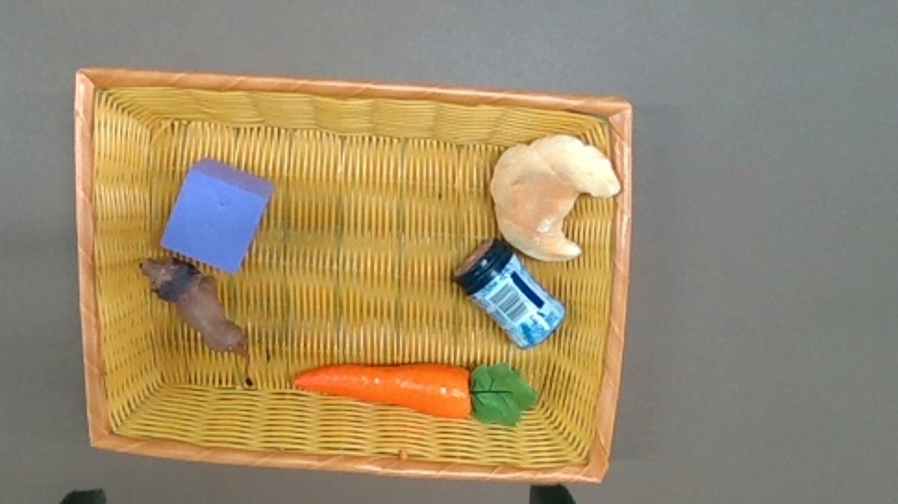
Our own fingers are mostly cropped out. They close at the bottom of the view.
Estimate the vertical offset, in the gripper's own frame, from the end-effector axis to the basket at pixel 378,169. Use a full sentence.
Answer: The up/down offset of the basket at pixel 378,169 from the tool axis, in the gripper's frame, is 65 millimeters up.
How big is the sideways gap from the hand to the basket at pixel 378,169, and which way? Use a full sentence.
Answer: I need to move sideways to line up with the basket at pixel 378,169, and the move is 22 millimeters right.
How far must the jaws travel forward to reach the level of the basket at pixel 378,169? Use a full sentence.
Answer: The remaining forward travel before the fingers are even with the basket at pixel 378,169 is 411 millimeters.
